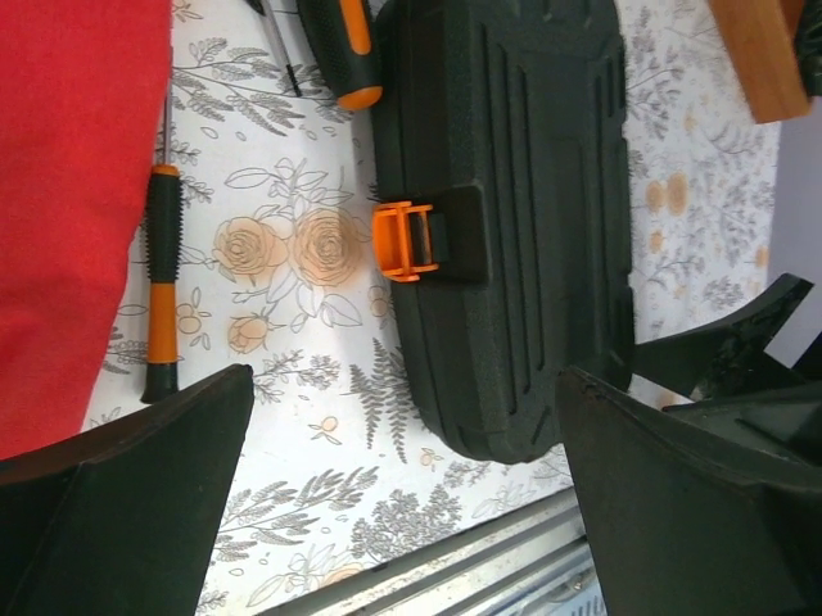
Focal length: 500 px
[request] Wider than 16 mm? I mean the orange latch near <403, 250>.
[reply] yes
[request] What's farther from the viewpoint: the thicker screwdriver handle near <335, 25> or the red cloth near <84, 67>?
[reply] thicker screwdriver handle
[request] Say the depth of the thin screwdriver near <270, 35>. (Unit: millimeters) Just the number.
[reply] 221
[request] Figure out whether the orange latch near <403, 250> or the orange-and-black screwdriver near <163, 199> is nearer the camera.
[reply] orange-and-black screwdriver
